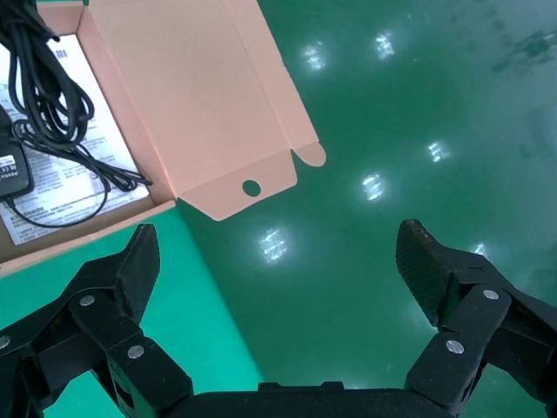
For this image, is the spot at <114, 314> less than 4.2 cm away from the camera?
no
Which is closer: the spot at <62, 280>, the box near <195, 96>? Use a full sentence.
Of the spot at <62, 280> and the box near <195, 96>, the one in front from the camera's view is the spot at <62, 280>.
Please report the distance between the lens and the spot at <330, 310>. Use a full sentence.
In this image, the depth of the spot at <330, 310> is roughly 59.1 cm.
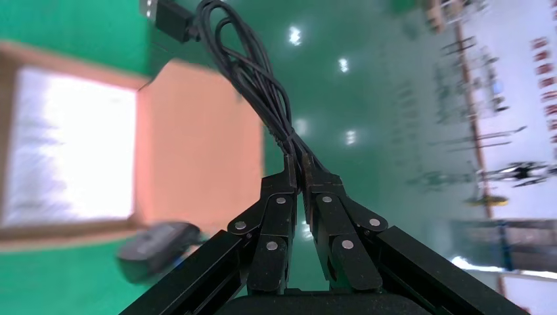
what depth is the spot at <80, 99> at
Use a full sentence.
The spot at <80, 99> appears at a camera distance of 42.2 cm.
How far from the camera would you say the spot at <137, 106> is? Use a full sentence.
The estimated depth of the spot at <137, 106> from the camera is 46.3 cm.
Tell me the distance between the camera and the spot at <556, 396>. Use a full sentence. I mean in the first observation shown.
From where the picture was taken, the spot at <556, 396> is about 9.2 cm away.
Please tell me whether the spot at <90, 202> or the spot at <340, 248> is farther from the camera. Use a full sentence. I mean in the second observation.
Between the spot at <90, 202> and the spot at <340, 248>, the greater distance from the camera belongs to the spot at <90, 202>.
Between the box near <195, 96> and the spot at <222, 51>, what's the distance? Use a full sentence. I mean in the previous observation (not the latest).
A string stretched from the box near <195, 96> to the spot at <222, 51> would measure 7.8 cm.
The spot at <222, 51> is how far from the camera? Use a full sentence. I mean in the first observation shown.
The picture puts the spot at <222, 51> at a depth of 47.0 cm.
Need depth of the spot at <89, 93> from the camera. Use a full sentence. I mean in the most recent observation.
The camera is separated from the spot at <89, 93> by 43.2 cm.
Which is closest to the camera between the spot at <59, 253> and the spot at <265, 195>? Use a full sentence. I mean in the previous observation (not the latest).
Looking at the spot at <59, 253> and the spot at <265, 195>, the camera sits closer to the spot at <59, 253>.
